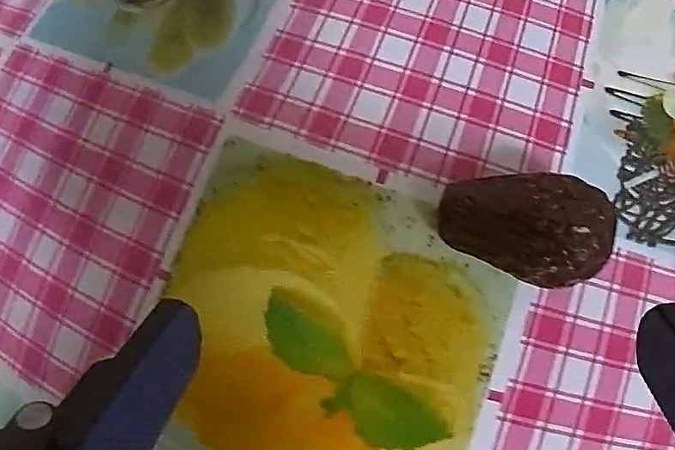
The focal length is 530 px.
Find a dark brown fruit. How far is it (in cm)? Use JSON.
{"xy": [545, 228], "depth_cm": 15.3}
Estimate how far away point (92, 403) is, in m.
0.07
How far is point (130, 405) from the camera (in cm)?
7.2
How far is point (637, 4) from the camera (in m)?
0.22
